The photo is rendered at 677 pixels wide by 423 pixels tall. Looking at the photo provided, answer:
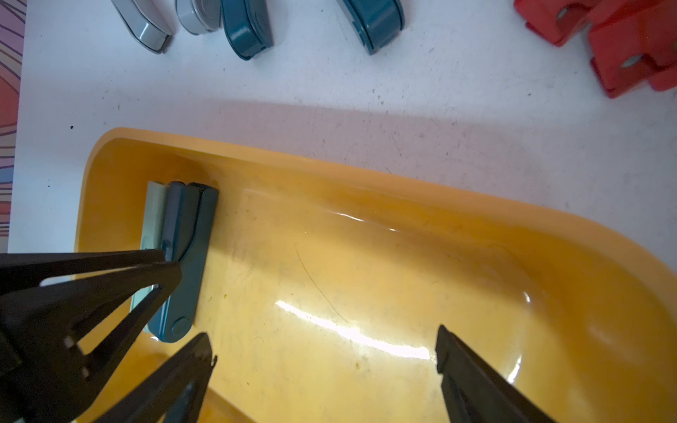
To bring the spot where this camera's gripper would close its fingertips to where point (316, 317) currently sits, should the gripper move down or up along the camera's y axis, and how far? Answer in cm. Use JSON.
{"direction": "down", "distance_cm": 3.0}

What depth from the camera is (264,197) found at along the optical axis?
211 millimetres

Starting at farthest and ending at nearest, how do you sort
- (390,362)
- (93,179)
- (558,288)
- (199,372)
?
(93,179) > (390,362) > (558,288) > (199,372)

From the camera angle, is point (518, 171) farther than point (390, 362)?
No

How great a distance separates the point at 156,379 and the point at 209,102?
0.770 feet

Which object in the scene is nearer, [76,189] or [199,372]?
[199,372]

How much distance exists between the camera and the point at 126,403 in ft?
0.217

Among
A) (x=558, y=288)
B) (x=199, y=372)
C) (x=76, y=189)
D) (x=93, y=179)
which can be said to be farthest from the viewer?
(x=76, y=189)

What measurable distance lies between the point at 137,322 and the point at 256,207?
0.110 meters

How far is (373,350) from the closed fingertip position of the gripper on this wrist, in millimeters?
97

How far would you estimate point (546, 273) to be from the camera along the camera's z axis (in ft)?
0.423

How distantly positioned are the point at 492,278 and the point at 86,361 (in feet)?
0.771

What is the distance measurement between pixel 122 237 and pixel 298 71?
0.219 metres

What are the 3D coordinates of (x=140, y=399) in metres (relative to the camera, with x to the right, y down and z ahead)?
(-0.054, 0.050, 0.067)

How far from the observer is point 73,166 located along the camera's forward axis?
33.9 centimetres

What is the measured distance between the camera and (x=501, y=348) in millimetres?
145

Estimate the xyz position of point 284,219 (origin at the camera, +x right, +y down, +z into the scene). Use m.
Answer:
(-0.039, 0.006, 0.203)

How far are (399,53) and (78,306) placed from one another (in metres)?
0.238

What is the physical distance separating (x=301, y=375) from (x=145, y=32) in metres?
0.339

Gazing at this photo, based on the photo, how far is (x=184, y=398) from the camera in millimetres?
85

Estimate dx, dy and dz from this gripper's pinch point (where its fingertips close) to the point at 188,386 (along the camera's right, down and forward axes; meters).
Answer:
(-0.056, 0.008, -0.010)

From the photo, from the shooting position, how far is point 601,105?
13.1cm

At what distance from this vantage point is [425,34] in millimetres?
165

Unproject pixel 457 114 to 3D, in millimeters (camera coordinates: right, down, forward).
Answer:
(86, -60, 158)

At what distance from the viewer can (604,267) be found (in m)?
0.083

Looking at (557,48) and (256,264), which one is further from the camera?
(256,264)

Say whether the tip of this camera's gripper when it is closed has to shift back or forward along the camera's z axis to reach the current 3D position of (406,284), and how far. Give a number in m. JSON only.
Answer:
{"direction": "forward", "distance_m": 0.073}
